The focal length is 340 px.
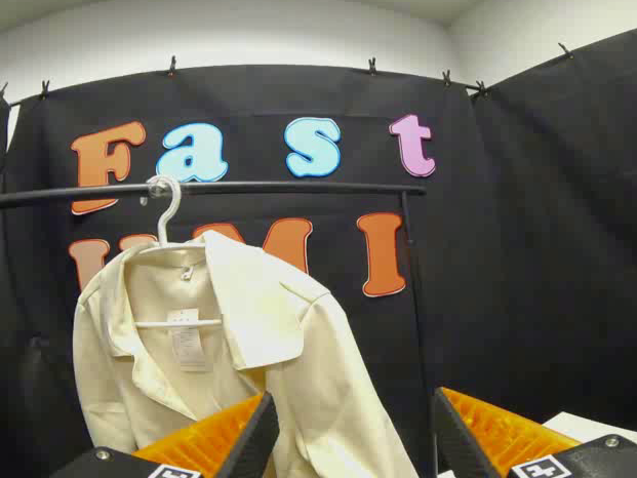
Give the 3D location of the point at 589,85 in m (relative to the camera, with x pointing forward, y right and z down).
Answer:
(0.849, 1.091, -0.747)

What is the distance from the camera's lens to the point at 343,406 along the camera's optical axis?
300 millimetres

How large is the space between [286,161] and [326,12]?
52.05 inches

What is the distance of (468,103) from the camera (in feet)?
4.57

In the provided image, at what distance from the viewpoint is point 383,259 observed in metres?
1.13

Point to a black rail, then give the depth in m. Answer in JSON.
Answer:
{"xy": [144, 189], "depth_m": 0.364}

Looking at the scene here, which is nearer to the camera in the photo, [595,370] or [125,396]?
[125,396]

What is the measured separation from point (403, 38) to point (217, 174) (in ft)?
5.31

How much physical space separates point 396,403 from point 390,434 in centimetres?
95.1

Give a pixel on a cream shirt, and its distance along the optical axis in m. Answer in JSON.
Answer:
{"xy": [242, 363], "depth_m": 0.293}

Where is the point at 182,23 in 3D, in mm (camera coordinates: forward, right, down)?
(1139, -690, -1177)

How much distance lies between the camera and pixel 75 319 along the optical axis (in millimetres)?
380

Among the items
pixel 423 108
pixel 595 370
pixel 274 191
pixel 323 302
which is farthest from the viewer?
pixel 423 108

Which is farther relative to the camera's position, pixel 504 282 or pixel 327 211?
pixel 504 282

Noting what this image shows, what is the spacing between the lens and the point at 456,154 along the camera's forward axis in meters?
1.30

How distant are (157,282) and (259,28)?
65.51 inches

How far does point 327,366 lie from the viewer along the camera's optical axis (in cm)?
31.0

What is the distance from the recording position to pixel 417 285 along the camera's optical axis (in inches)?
23.13

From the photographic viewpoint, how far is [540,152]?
1148mm
